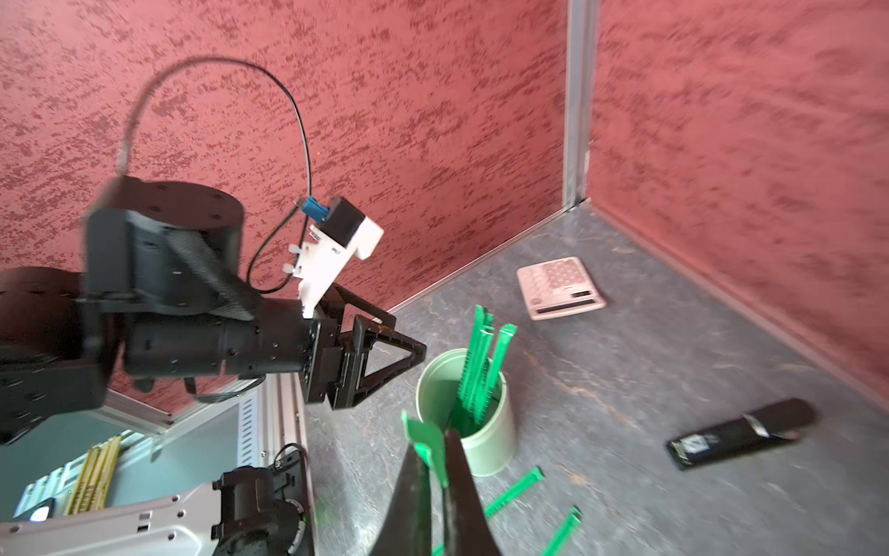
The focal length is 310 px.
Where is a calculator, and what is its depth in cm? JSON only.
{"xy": [557, 284], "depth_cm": 57.7}
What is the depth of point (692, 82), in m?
0.433
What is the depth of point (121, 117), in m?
0.368
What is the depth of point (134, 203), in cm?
17.1
